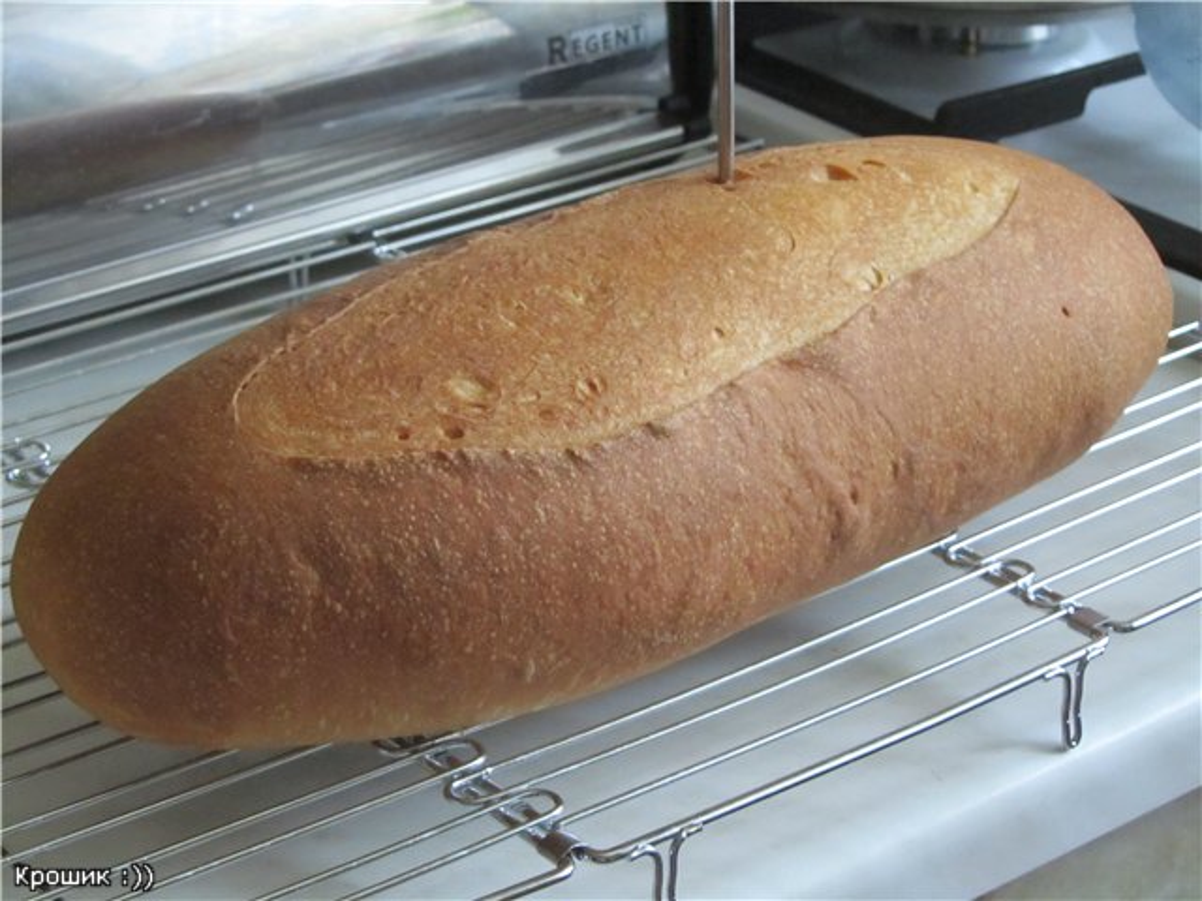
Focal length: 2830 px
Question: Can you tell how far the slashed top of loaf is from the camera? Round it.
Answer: Around 68 cm.

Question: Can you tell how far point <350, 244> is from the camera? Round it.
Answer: Around 90 cm.

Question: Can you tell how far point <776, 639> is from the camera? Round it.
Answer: Around 72 cm.

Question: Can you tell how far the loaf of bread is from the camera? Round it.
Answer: Around 66 cm.

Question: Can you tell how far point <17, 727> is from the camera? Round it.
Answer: Around 69 cm.

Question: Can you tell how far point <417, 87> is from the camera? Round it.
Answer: Around 90 cm.

